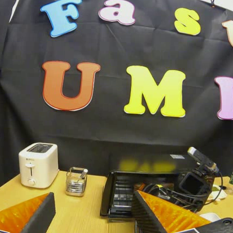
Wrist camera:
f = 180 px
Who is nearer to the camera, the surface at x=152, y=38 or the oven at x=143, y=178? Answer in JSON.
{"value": "oven at x=143, y=178"}
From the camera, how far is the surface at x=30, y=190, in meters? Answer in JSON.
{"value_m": 0.513}
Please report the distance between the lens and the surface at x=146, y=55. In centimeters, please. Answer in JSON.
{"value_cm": 88.5}
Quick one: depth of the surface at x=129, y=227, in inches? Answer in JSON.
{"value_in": 15.6}
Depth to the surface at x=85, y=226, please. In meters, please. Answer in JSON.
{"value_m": 0.379}
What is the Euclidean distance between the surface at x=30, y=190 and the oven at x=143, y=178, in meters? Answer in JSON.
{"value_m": 0.404}
